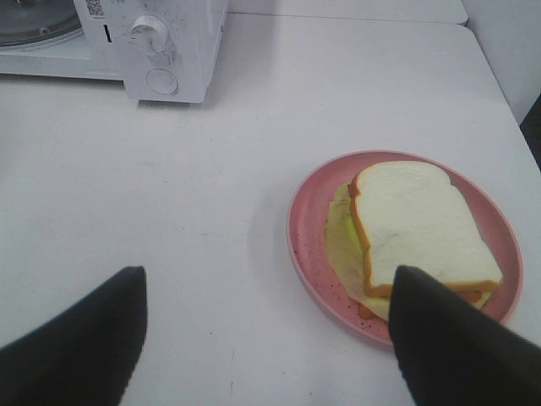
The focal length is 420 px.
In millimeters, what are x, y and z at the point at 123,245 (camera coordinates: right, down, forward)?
(-140, 56, 407)

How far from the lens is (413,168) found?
40.3 cm

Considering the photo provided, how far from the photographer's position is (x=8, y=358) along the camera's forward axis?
72 millimetres

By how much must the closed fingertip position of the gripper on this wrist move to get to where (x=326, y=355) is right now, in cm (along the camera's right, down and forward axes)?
(4.6, 10.6, 22.6)

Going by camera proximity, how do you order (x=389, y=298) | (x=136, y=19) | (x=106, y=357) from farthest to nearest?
(x=136, y=19) > (x=389, y=298) > (x=106, y=357)

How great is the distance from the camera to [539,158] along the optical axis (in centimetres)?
54.6

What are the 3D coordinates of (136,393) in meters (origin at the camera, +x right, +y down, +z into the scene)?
(-0.102, 0.158, 0.326)

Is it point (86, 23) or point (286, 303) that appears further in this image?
point (86, 23)

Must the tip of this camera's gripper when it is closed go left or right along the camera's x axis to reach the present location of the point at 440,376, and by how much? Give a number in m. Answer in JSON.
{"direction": "right", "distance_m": 0.037}

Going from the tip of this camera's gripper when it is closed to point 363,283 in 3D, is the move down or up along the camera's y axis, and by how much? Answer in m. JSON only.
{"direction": "down", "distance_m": 0.049}

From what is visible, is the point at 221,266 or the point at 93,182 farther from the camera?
the point at 93,182

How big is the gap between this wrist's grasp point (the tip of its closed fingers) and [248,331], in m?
0.254

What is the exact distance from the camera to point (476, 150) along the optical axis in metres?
0.503

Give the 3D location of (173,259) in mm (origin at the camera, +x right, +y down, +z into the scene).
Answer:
(-91, 68, 399)

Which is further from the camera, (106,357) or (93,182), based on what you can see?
(93,182)

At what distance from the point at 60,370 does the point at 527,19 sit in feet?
2.058

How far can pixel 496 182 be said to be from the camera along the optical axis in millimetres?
473

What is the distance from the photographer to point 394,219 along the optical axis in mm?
366

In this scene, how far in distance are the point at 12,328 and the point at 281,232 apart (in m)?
0.246

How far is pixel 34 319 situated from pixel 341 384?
0.854 feet

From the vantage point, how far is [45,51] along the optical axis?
0.490 metres

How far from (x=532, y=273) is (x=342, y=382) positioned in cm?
21.4

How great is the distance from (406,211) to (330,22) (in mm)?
416

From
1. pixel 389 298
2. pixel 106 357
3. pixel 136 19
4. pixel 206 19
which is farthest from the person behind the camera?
pixel 206 19

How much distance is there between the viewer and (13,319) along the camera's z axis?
360 mm

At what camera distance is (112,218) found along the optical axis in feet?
1.399

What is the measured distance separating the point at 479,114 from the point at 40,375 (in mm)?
581
